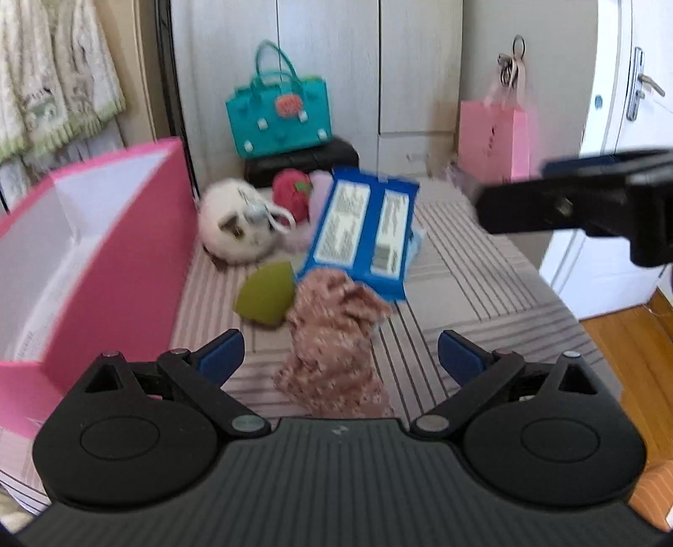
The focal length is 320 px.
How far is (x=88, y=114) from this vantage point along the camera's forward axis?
66.8 cm

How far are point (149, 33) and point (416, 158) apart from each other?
3.807 feet

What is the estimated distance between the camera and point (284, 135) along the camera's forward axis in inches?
33.10

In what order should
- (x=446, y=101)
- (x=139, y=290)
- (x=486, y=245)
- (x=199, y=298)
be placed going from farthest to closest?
(x=446, y=101) > (x=486, y=245) > (x=199, y=298) > (x=139, y=290)

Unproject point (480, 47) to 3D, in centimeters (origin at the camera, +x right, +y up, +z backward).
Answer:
(50.4, 75.0, -83.4)

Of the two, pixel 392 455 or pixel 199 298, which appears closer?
pixel 392 455

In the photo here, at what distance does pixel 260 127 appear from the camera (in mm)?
805

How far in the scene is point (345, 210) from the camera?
10.19 inches

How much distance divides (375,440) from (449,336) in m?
0.09

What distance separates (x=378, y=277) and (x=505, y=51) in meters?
0.97

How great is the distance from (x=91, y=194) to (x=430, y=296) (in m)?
0.38

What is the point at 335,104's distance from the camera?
97.4 cm

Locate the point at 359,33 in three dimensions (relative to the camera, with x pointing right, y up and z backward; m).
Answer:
(0.070, 0.741, -0.834)

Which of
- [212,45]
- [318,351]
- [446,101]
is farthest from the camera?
[446,101]

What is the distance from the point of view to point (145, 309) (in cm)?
17.5

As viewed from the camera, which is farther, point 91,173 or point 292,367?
point 91,173

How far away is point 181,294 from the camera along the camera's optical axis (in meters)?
0.25

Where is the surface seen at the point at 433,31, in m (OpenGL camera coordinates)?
(0.340, 0.812, -0.860)

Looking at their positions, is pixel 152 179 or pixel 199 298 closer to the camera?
pixel 152 179

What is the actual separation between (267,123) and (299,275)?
0.72 metres

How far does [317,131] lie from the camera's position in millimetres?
862

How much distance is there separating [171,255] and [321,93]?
2.379ft

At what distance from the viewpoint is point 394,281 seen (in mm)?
222
